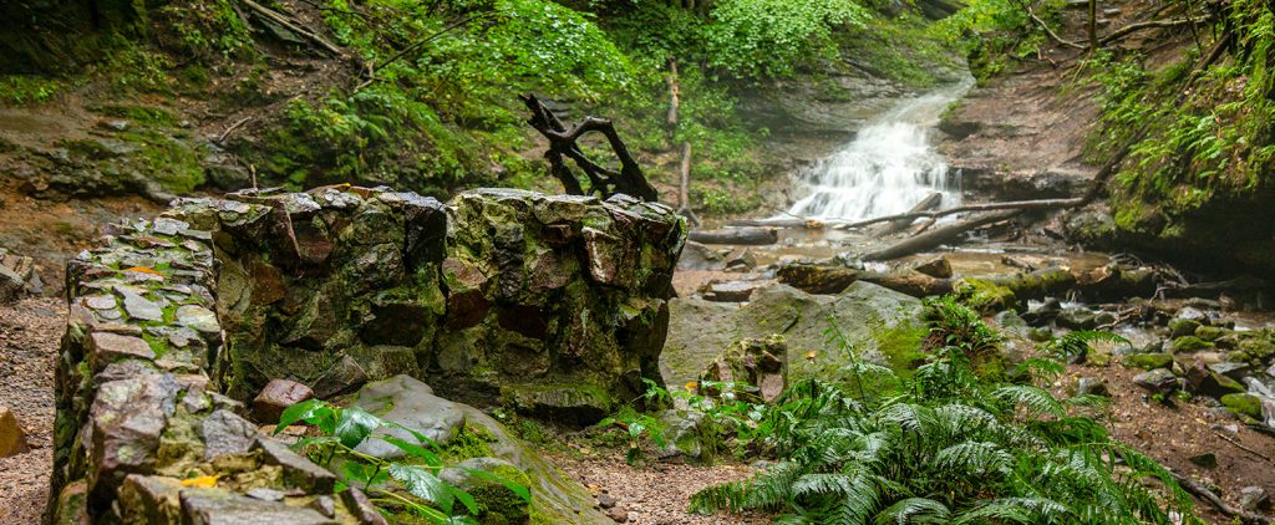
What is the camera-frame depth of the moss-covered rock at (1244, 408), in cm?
644.9
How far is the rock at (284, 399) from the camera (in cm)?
293.0
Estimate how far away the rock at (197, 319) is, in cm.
251.8
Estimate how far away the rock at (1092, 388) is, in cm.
656.6
